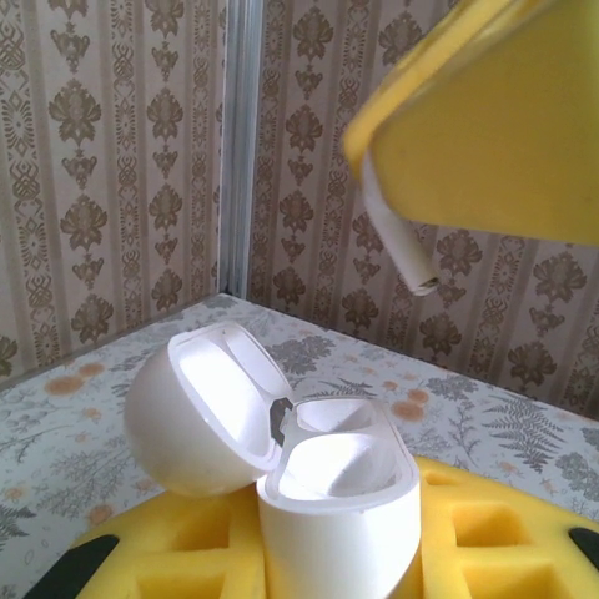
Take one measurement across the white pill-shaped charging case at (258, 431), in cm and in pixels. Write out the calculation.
Real size: about 4.0 cm
Edges: (170, 341), (401, 576)
Size in pixels = sqrt((401 - 170)^2 + (576 - 341)^2) = 330 px
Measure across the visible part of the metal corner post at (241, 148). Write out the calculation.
Real size: about 5.2 cm
Edges: (222, 147), (253, 149)
Size in pixels = sqrt((253 - 222)^2 + (149 - 147)^2) = 31 px
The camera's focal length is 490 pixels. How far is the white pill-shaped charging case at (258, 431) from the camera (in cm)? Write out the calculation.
Depth = focal length * real size / size in pixels = 490 * 4.0 / 330 = 5.9 cm
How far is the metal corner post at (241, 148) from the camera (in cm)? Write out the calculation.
Depth = focal length * real size / size in pixels = 490 * 5.2 / 31 = 82.2 cm
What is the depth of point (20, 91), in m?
0.51
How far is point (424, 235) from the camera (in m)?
0.73
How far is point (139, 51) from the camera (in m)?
0.62
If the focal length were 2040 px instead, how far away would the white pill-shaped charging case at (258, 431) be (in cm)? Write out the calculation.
Depth = focal length * real size / size in pixels = 2040 * 4.0 / 330 = 24.7 cm
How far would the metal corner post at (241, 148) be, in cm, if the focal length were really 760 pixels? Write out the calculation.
Depth = focal length * real size / size in pixels = 760 * 5.2 / 31 = 127.5 cm
